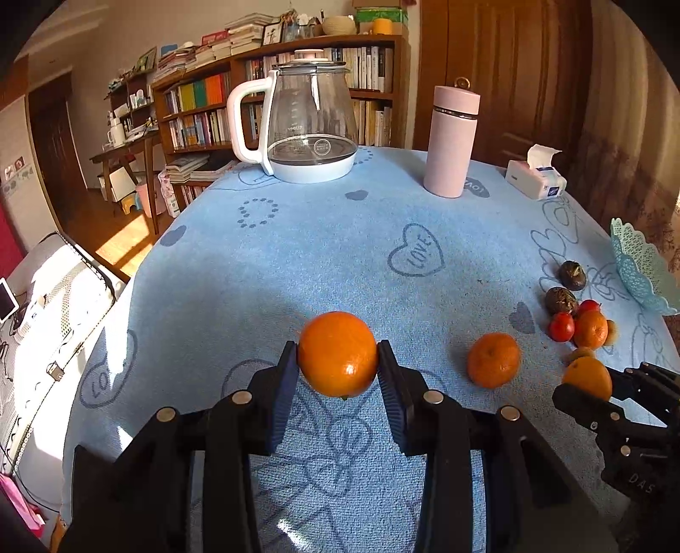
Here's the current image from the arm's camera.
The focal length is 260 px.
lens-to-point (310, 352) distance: 4.2 inches
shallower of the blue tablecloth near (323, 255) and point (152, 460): point (152, 460)
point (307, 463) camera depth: 4.8 inches
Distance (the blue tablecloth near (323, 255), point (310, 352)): 6.0 inches
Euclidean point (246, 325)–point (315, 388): 4.0 inches
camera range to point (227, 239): 10.2 inches
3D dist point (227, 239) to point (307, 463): 8.8 inches
